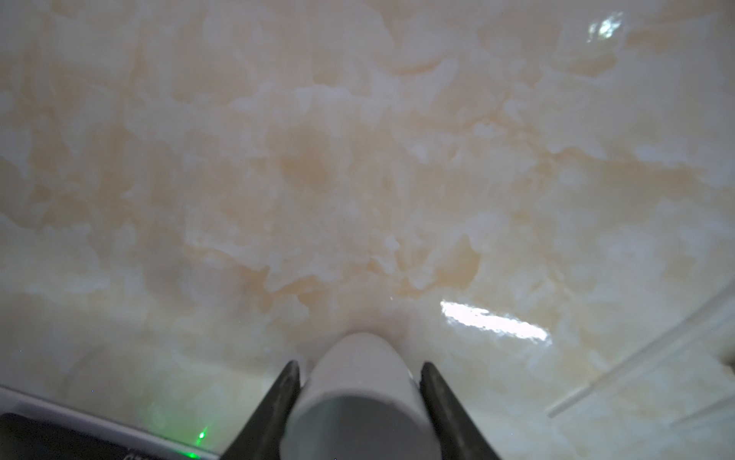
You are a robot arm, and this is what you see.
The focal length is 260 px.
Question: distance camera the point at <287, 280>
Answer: 109mm

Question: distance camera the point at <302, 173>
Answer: 101mm

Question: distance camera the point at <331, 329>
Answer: 110mm

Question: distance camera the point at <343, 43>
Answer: 92mm

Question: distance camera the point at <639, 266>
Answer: 95mm

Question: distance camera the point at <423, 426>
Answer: 74mm

